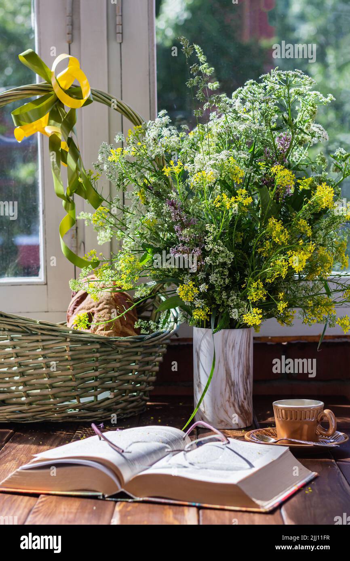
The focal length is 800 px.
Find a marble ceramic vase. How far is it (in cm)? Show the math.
Position in the image: (224, 377)
Edges: (221, 330), (227, 428)
Span in the image = sqrt((227 - 221)^2 + (428 - 330)^2) = 98 px
Actual span: about 12.5 cm
Depth = focal length * actual span / span in the image = 800 * 12.5 / 98 = 102.0 cm
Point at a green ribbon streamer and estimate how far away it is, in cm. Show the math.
Position in the image: (60, 153)
Edges: (33, 51), (92, 266)
Span in the image = sqrt((92 - 33)^2 + (266 - 51)^2) = 223 px
Actual span: about 29.4 cm
Depth = focal length * actual span / span in the image = 800 * 29.4 / 223 = 105.5 cm
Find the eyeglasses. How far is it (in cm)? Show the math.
Position in the image: (172, 451)
Edges: (100, 440), (229, 441)
Span in the image = sqrt((229 - 100)^2 + (441 - 440)^2) = 129 px
Actual span: about 14.4 cm
Depth = focal length * actual span / span in the image = 800 * 14.4 / 129 = 89.3 cm
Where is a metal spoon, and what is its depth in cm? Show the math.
Position in the image: (292, 440)
Edges: (250, 436), (338, 445)
Span in the image = sqrt((338 - 250)^2 + (445 - 436)^2) = 88 px
Actual span: about 10.6 cm
Depth = focal length * actual span / span in the image = 800 * 10.6 / 88 = 96.4 cm
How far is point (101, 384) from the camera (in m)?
1.038
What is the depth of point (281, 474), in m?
0.853
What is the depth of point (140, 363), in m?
1.066
